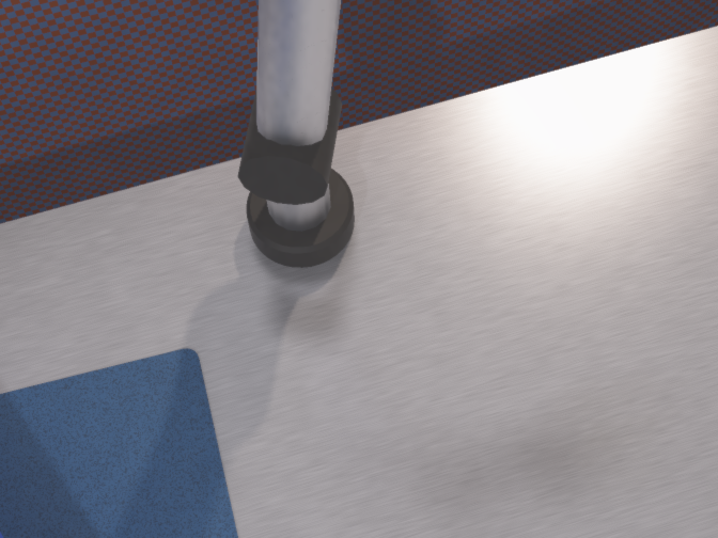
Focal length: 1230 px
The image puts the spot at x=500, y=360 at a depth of 106.6 centimeters.
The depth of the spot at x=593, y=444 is 102.9 centimeters.
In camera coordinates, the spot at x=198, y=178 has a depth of 116.0 centimeters.
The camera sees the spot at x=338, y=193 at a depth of 110.8 centimeters.
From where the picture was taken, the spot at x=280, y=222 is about 108.8 centimeters away.
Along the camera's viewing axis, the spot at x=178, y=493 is 101.6 centimeters out.
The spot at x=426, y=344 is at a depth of 107.5 centimeters.
